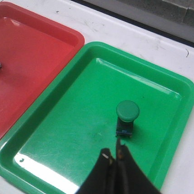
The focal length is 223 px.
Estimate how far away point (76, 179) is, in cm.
36.5
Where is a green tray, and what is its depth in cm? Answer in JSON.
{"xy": [81, 118], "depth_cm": 42.5}
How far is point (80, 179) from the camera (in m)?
0.365
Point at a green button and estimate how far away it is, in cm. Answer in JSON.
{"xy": [126, 116], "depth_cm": 35.0}
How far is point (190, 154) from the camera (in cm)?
40.2
